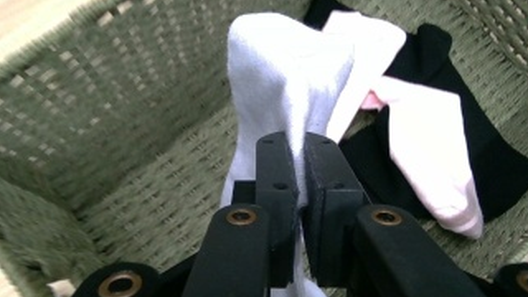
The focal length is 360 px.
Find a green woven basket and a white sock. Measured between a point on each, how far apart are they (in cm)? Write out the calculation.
Green woven basket: pixel (78, 147), depth ≈ 26.9 cm
White sock: pixel (428, 136), depth ≈ 27.8 cm
Offset in the image plane ≈ 26.8 cm
Depth offset = 27.8 - 26.9 = 0.9 cm
Total distance = √(offset in the image plane² + depth offset²) = √(26.8² + 0.9²) = 26.8 cm
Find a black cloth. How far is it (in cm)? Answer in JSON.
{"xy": [505, 172], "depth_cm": 28.7}
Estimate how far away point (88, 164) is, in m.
0.28
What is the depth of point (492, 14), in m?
0.31
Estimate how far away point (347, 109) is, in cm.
28.5
